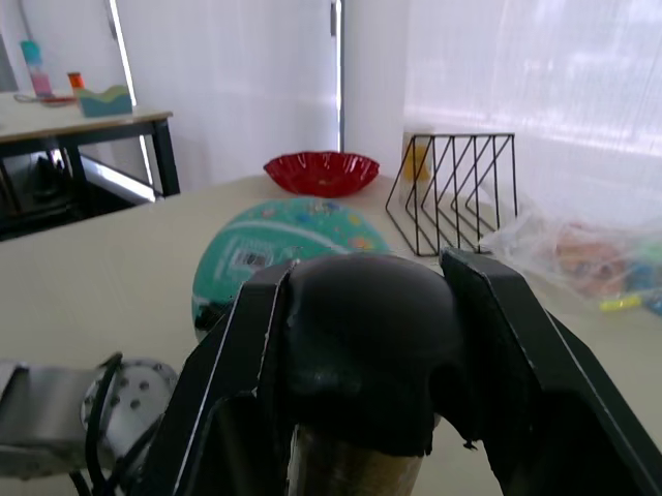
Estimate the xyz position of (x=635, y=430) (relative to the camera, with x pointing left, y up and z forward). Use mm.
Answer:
(-43, -26, 57)

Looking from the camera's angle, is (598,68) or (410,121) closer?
(598,68)

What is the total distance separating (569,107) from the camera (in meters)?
0.715

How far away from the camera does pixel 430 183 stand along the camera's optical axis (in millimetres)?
758

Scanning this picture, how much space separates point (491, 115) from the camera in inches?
32.25

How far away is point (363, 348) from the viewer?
0.064 metres

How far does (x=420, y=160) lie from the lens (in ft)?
2.380

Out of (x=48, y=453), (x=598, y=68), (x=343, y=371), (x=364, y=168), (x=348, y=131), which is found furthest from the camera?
(x=348, y=131)

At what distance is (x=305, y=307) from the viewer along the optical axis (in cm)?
7.1

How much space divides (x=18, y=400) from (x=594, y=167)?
2.758 feet

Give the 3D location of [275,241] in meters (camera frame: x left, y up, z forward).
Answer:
(0.038, 0.004, 0.276)

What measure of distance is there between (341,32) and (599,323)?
90.1 centimetres

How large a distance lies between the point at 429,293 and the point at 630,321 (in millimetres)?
487

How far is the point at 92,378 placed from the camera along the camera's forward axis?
0.256 meters

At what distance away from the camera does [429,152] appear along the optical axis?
72.1cm

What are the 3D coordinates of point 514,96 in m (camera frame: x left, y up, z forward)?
(-0.354, 0.294, 0.777)

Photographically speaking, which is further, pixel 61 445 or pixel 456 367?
pixel 61 445

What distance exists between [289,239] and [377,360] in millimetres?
217

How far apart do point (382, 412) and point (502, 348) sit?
0.022 meters

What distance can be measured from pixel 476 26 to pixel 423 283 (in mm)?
881

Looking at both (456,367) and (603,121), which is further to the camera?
(603,121)

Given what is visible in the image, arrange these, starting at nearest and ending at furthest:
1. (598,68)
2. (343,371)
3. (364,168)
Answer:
1. (343,371)
2. (598,68)
3. (364,168)

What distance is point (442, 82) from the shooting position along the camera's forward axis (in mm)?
875
